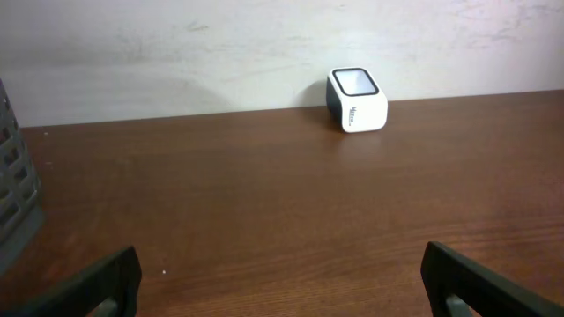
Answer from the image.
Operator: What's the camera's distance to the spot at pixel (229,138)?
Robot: 21 inches
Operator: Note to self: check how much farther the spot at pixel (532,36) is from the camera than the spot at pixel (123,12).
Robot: 5 inches
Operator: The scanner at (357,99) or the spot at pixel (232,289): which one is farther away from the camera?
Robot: the scanner at (357,99)
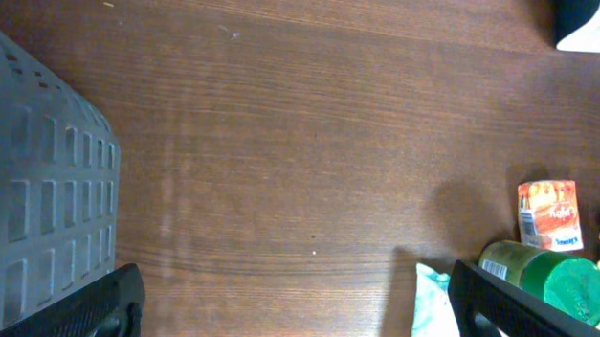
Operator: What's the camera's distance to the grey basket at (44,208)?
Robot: 7 inches
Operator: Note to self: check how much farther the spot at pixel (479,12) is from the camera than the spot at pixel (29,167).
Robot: 8 inches
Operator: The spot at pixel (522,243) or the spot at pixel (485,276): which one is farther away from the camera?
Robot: the spot at pixel (522,243)
